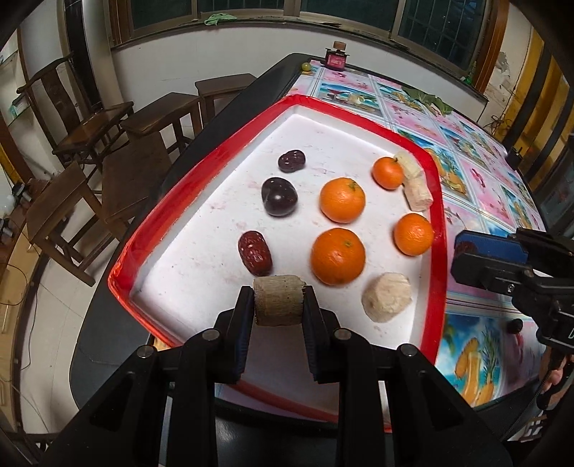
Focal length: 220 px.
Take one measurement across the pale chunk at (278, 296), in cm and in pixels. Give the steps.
True size: about 2.8 cm
Edges: (278, 275), (280, 326)
Apparent size = sqrt((280 - 278)^2 + (326 - 275)^2) = 51 px
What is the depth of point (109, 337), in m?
0.11
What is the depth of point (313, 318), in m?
0.09
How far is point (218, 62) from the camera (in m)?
1.07
